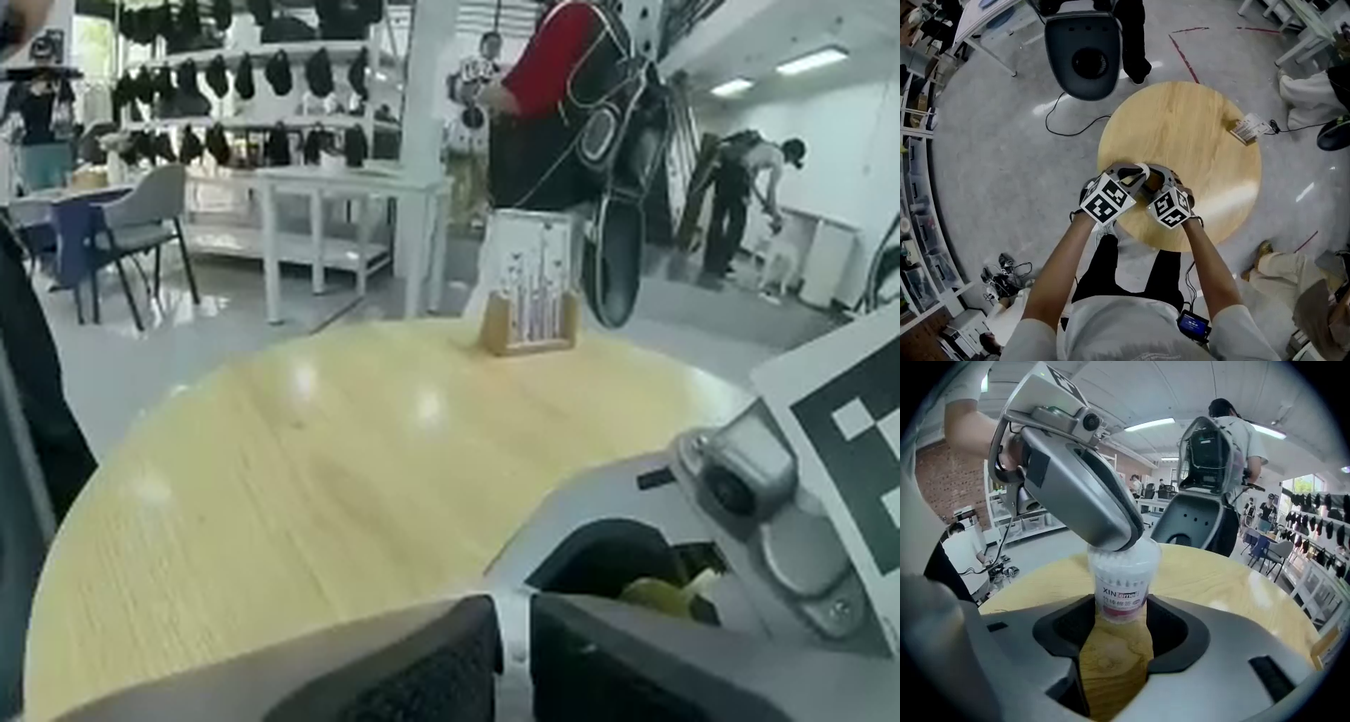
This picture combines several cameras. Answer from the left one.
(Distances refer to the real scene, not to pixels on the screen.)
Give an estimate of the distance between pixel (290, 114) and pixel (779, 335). 370.9 cm
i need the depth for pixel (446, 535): 23.8 cm
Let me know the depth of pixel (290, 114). 238.5 cm
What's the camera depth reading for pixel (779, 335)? 280.1 cm
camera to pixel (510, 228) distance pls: 41.5 cm
